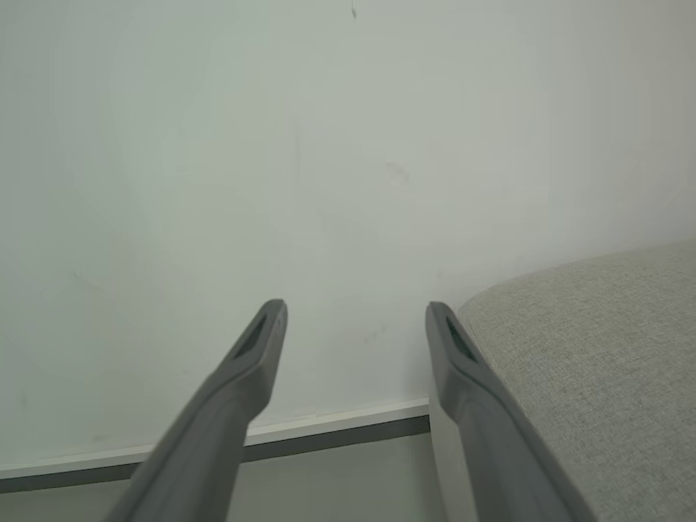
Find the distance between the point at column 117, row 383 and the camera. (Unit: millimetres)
That's 521 mm.
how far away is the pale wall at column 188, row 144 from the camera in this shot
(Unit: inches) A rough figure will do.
15 in from the camera.
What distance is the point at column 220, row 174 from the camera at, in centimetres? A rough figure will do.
Around 40 cm.
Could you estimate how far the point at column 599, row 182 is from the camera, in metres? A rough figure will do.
Approximately 0.42 m.
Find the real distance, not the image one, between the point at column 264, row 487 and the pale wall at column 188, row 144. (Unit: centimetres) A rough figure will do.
Somewhere around 49 cm.
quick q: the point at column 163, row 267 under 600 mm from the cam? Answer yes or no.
yes
